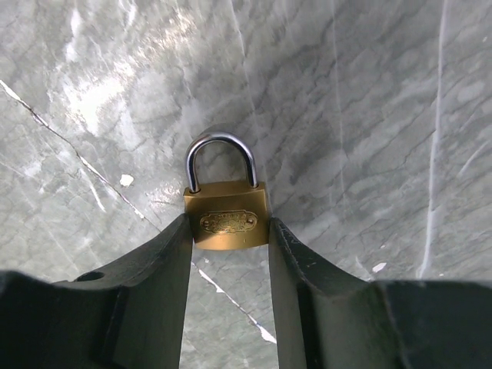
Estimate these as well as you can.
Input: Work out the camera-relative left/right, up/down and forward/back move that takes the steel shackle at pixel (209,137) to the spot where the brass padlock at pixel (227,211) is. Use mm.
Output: right: 7 mm, down: 32 mm, forward: 8 mm
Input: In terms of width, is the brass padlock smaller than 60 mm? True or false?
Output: true
